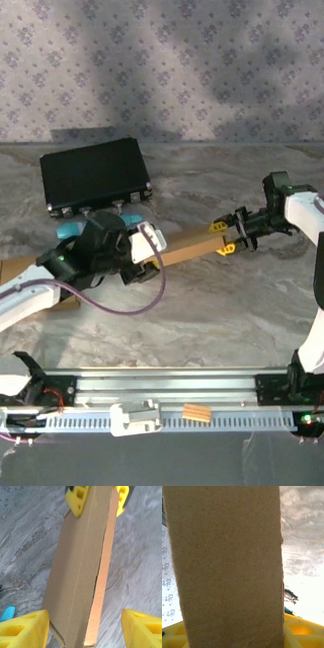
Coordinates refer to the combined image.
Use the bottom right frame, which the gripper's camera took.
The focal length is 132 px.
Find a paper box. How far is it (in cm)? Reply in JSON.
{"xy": [226, 563], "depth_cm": 5.5}
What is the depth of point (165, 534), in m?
0.705
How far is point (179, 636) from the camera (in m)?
0.060
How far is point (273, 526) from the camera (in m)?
0.057
